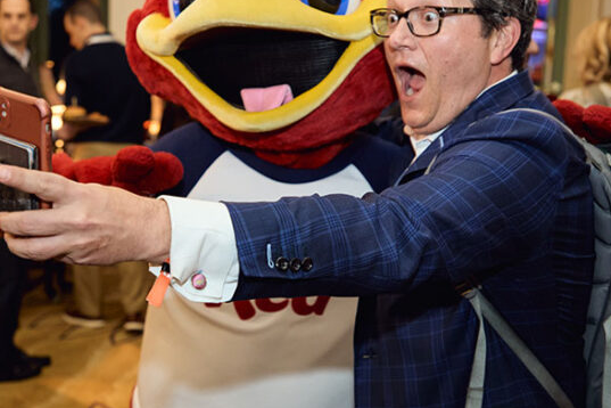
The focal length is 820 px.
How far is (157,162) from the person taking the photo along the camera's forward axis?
1475 mm

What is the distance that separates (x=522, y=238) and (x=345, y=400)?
64cm

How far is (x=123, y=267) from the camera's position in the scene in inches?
167

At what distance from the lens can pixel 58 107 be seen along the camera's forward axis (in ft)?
14.2

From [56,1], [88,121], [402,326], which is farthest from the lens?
[56,1]

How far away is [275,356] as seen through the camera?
1599mm

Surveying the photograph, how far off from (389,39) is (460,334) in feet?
1.58

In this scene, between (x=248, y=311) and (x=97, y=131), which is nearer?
(x=248, y=311)

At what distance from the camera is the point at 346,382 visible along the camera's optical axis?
5.34ft

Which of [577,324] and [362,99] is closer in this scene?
[577,324]

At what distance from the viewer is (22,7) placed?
3.42 metres

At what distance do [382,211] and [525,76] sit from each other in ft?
1.45

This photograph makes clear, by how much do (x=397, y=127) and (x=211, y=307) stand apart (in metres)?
0.60

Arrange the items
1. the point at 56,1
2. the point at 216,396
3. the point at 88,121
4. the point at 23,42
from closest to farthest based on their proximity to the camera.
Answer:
the point at 216,396 → the point at 23,42 → the point at 88,121 → the point at 56,1

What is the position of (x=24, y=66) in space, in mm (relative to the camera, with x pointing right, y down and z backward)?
(-1149, -561, -3327)

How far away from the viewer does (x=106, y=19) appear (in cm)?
951

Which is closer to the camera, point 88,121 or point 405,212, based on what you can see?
point 405,212

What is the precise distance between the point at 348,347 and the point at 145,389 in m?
0.43

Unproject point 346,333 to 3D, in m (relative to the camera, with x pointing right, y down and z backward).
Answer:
(0.08, 0.25, -1.63)

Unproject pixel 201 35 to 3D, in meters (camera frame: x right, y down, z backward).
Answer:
(-0.20, -0.33, -1.59)

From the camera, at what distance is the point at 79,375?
3.57 metres

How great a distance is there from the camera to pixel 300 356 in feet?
5.26

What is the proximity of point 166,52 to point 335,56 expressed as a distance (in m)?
0.33
